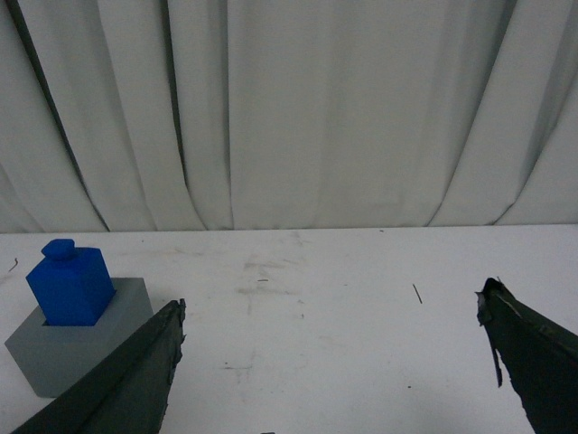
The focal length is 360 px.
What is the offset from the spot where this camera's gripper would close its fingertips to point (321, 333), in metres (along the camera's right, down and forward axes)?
(0.029, 0.108, 0.320)

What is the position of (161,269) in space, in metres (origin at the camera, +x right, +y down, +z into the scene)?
(-0.188, 0.071, 0.527)

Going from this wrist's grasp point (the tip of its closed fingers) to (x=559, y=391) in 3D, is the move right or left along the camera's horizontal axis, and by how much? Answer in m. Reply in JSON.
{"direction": "right", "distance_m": 0.048}

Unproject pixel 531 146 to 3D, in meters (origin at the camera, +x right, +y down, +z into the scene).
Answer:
(0.364, -0.113, 0.536)

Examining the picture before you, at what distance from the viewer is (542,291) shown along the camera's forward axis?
484mm

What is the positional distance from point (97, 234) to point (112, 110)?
234mm

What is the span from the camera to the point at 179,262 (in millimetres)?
542

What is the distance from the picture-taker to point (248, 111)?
479 mm

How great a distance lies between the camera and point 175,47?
427 mm

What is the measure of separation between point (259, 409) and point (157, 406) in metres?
0.291

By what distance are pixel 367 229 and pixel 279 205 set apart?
0.520 feet

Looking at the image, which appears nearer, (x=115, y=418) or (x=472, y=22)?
(x=115, y=418)

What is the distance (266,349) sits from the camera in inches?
15.76

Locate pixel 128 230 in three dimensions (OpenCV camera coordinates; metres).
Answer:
(-0.274, 0.015, 0.611)

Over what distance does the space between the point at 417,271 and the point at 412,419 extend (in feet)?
0.755

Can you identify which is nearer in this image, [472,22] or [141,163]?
[472,22]

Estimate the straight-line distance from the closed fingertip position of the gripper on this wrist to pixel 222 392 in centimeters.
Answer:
30.4

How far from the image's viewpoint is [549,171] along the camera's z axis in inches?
21.91

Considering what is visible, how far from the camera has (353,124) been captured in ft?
1.644

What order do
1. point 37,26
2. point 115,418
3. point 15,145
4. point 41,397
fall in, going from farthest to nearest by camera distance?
point 15,145 → point 37,26 → point 41,397 → point 115,418

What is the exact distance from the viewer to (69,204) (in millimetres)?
569

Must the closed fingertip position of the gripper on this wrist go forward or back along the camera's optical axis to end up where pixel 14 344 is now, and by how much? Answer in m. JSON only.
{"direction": "forward", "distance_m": 0.212}

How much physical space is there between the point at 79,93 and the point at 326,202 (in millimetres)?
377

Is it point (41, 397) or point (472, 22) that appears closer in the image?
point (41, 397)

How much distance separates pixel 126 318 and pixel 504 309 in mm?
345

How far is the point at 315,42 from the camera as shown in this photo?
44.0 cm

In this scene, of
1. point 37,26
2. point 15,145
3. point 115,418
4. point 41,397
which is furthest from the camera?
point 15,145
